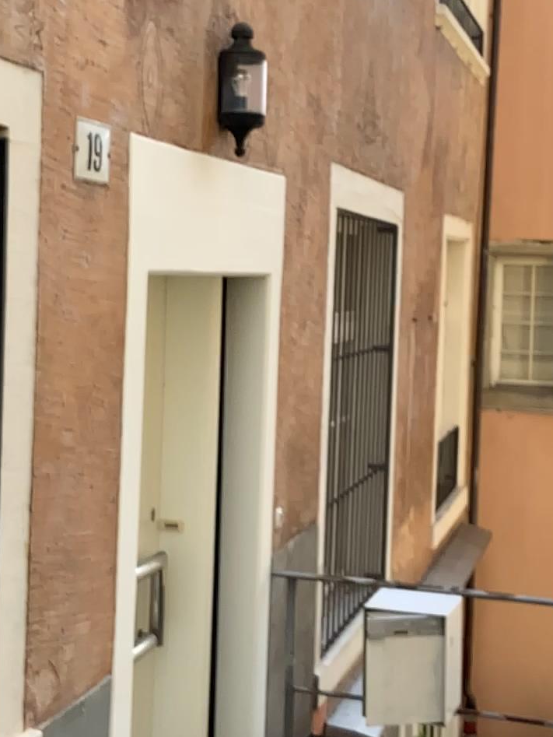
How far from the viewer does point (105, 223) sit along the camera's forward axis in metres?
3.31

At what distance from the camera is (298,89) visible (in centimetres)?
482

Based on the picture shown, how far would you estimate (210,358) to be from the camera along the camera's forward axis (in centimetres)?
468

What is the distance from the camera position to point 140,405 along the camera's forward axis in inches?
167

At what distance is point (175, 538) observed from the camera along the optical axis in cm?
465

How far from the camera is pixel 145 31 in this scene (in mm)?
3501

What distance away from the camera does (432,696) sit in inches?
178

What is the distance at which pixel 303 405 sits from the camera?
501 cm
